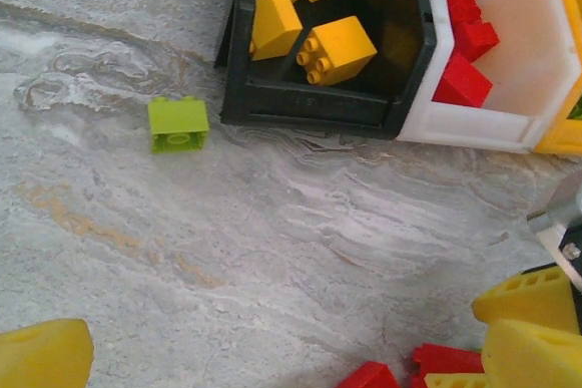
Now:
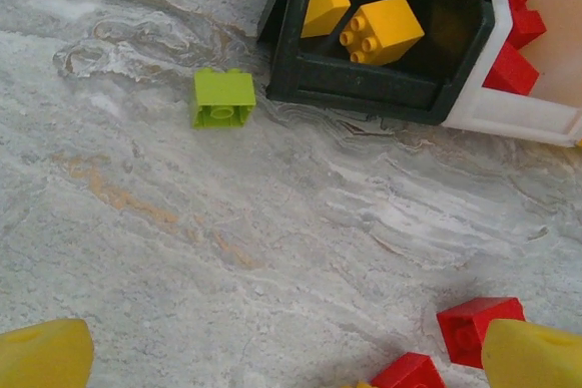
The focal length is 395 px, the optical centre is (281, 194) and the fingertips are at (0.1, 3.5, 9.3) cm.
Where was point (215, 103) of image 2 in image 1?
[168, 131]
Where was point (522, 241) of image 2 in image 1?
[483, 246]
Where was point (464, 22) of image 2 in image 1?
[409, 41]
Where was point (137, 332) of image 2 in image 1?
[101, 354]
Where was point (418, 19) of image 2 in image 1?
[370, 38]
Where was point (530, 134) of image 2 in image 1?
[485, 144]
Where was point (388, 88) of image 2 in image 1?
[339, 107]
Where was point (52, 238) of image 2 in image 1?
[15, 267]
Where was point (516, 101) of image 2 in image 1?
[468, 113]
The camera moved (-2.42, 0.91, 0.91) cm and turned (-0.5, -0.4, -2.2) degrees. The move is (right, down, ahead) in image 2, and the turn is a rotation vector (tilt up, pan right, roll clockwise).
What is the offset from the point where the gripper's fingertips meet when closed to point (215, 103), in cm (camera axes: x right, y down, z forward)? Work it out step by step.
Same point in image 1: (168, 131)
Lens distortion: small
Corrected for the turn = (168, 131) rotated by (0.5, 0.4, 2.2) degrees = (173, 123)
Disparity in x = 173 - 215 = -42 px
Pixels from centre = 173 - 281 = -108 px
Depth = (focal length · move right - pixels from centre · move ahead) / disparity = (395 · (-2.42) - (-108) · 0.91) / (-42) = (-955.9 - (-98.28)) / (-42) = -857.62 / (-42) = 20.4 cm
Right of the camera = (x - centre x) · depth / focal length = (215 - 281) · 20.4 / 395 = -3.4 cm
Down from the camera = (y - centre y) · depth / focal length = (103 - 194) · 20.4 / 395 = -4.7 cm
Offset = (right, down, depth) - fingertips = (-3.4, -4.7, 20.4) - (0.1, 3.5, 9.3) = (-3.5, -8.2, 11.1) cm
Between the fingers? no
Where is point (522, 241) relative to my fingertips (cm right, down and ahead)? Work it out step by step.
Same point in image 1: (483, 246)
Lens distortion: small
Corrected for the turn = (483, 246) rotated by (0.5, 0.4, 2.2) degrees = (484, 250)
Disparity in x = 484 - 522 = -38 px
Pixels from centre = 484 - 281 = 203 px
Depth = (focal length · move right - pixels from centre · move ahead) / disparity = (395 · (-2.42) - 203 · 0.91) / (-38) = (-955.9 - 184.73) / (-38) = -1140.63 / (-38) = 30.0 cm
Right of the camera ≈ 18.6 cm
Down from the camera ≈ 3.6 cm
Offset = (right, down, depth) - fingertips = (18.6, 3.6, 30.0) - (0.1, 3.5, 9.3) = (18.5, 0.1, 20.7) cm
Between the fingers? no
